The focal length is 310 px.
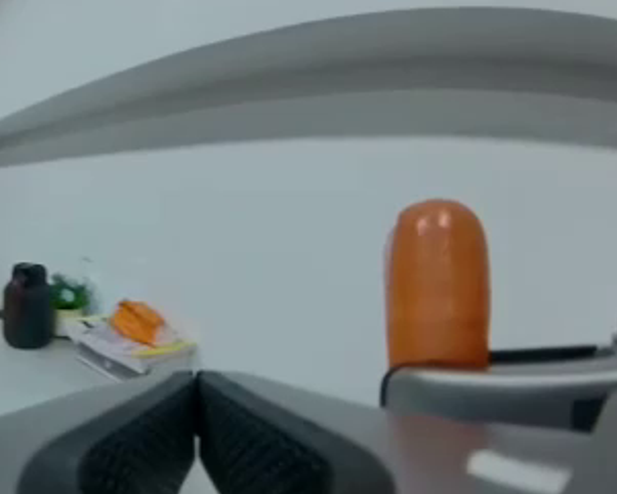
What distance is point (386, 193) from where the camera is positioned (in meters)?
0.590

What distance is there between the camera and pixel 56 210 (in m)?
0.785

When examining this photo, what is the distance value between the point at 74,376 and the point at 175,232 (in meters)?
0.401

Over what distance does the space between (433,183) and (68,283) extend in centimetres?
89.2

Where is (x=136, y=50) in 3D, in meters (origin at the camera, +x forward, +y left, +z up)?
(0.550, 0.363, 0.462)

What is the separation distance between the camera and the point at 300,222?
62.0 cm

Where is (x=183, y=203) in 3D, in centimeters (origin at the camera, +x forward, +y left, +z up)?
(67.8, 28.6, 10.1)

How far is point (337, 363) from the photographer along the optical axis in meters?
0.596

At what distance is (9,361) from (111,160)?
0.610 metres

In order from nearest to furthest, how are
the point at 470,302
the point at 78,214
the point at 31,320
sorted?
the point at 470,302
the point at 31,320
the point at 78,214

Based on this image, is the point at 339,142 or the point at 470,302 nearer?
the point at 470,302

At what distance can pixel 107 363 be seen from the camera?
1.757 ft

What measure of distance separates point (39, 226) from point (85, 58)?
62.2 centimetres

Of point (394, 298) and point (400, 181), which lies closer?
point (394, 298)

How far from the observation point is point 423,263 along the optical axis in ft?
0.434

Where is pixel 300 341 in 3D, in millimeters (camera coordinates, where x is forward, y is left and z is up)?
(612, 11, -183)

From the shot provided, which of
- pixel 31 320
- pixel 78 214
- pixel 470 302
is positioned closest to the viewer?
pixel 470 302

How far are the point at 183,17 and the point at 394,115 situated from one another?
0.481 metres

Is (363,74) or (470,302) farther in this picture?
(363,74)

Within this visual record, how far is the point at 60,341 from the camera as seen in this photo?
628mm

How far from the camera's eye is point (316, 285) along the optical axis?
61.0cm

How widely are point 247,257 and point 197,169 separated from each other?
24.3 cm

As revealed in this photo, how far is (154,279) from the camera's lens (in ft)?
2.253
